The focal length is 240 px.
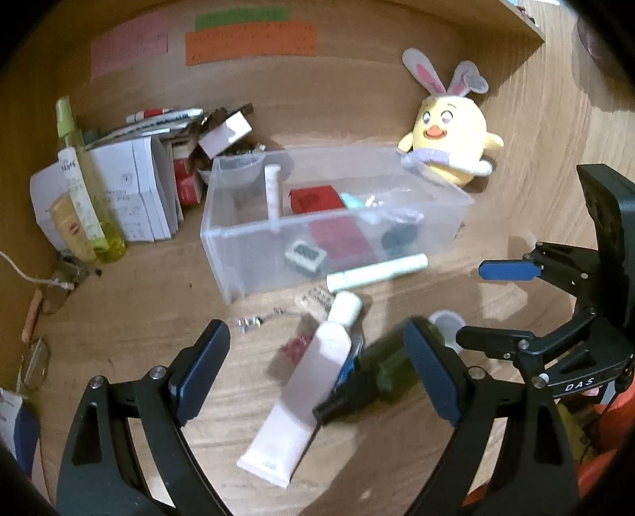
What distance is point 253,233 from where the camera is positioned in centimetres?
16.5

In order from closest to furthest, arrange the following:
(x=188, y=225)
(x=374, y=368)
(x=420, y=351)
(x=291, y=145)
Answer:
1. (x=420, y=351)
2. (x=374, y=368)
3. (x=188, y=225)
4. (x=291, y=145)

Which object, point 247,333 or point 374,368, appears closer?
point 374,368

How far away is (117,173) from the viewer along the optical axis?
0.196m

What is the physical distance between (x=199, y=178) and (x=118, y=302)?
0.213 metres

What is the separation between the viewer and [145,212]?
23.5 centimetres

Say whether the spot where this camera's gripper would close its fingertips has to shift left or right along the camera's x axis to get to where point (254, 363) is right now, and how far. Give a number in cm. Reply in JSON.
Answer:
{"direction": "left", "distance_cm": 4.7}

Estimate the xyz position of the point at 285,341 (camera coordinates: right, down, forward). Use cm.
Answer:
(-2.5, 6.7, 18.1)

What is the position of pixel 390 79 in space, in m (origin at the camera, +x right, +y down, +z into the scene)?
(0.138, -0.336, 0.359)

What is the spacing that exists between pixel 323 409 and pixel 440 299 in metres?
0.158

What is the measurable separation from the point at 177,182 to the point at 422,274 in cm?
32.4

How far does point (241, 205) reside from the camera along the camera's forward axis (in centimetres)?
31.4

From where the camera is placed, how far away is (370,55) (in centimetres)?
31.9

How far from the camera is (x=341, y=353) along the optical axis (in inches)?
5.98

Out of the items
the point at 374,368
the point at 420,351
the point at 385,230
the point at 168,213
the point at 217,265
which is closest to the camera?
the point at 420,351

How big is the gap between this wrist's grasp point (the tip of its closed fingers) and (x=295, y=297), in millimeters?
73

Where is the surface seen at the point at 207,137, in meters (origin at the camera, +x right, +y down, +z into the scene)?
(-0.151, -0.164, 0.283)

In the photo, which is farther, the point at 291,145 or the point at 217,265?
the point at 291,145

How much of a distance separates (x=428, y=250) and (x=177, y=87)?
0.432 metres

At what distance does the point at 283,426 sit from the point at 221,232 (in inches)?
5.25

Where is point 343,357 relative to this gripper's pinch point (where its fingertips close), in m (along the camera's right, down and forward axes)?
(0.017, 0.031, 0.019)

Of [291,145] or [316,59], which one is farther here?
[291,145]

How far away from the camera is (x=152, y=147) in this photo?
19.4 centimetres

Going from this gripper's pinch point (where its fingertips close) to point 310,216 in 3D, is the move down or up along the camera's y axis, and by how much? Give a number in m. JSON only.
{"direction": "up", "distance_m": 0.063}

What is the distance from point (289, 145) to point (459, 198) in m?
0.300

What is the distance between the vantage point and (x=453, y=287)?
0.225m

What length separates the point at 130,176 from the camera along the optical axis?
20.3cm
